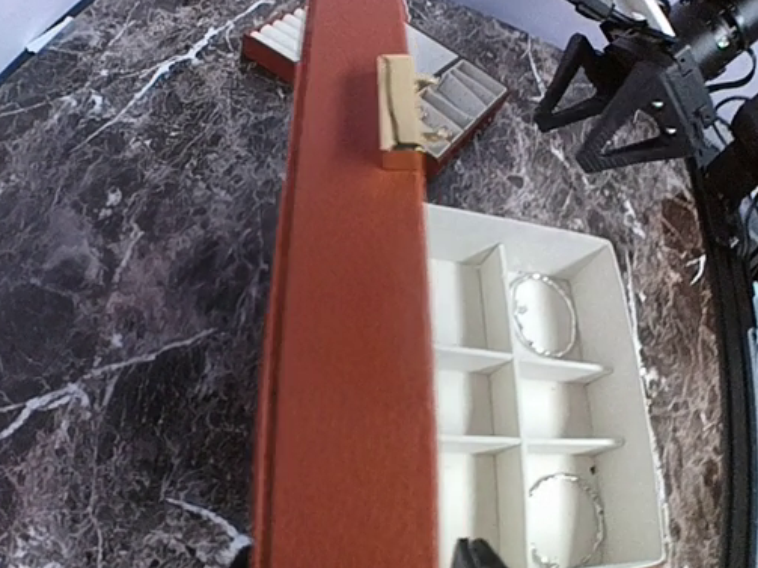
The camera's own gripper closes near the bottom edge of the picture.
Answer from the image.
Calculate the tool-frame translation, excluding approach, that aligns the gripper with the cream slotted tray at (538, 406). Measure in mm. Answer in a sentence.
You'd move 121 mm right and 116 mm down.
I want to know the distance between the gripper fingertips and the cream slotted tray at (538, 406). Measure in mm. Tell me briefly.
266 mm from the fingertips.
